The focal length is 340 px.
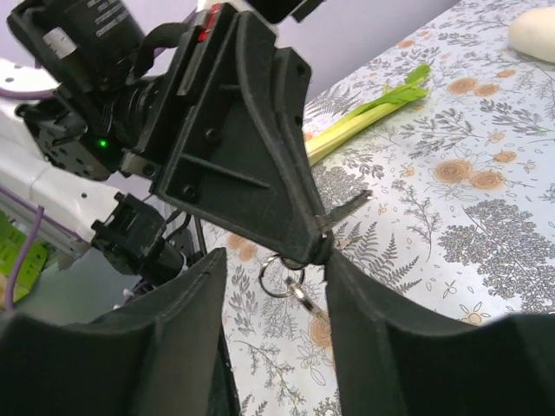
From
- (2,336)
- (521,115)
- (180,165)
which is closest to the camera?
(2,336)

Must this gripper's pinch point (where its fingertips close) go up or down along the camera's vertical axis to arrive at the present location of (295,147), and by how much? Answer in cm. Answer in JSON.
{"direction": "up", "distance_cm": 4.8}

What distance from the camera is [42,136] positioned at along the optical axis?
26.2 centimetres

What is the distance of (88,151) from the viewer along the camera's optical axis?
0.24 m

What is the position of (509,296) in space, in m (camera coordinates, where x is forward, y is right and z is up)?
(0.286, 0.197, -0.072)

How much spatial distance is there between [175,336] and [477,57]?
0.63 metres

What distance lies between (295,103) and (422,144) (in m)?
0.34

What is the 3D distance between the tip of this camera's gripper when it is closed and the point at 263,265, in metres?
0.29

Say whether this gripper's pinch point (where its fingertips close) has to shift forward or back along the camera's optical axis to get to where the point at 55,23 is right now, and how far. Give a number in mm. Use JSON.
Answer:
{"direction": "forward", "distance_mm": 31}

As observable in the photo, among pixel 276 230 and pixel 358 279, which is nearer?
pixel 358 279

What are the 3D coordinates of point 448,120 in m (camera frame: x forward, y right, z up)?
(0.467, 0.236, 0.127)

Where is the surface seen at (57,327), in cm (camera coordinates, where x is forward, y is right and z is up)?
(4.1, -2.7, -1.4)

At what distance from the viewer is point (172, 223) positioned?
636mm

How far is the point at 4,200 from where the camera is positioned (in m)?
0.63

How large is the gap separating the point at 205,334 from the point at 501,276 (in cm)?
29.5

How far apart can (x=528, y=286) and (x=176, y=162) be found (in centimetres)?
30.0

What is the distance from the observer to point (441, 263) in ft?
1.10

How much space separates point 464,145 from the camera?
424 mm

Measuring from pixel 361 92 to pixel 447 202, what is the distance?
32.9 cm

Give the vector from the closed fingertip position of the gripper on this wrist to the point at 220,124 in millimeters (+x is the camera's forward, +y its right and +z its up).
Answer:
(16, -26, 62)

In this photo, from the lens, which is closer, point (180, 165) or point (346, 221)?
point (180, 165)

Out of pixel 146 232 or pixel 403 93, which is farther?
pixel 403 93

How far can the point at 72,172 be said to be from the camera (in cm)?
27.9

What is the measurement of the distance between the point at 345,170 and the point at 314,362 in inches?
10.88

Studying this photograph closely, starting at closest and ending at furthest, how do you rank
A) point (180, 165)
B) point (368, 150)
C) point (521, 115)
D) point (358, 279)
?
1. point (358, 279)
2. point (180, 165)
3. point (521, 115)
4. point (368, 150)

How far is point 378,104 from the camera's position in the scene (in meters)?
0.52

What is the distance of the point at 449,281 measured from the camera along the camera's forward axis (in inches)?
12.58
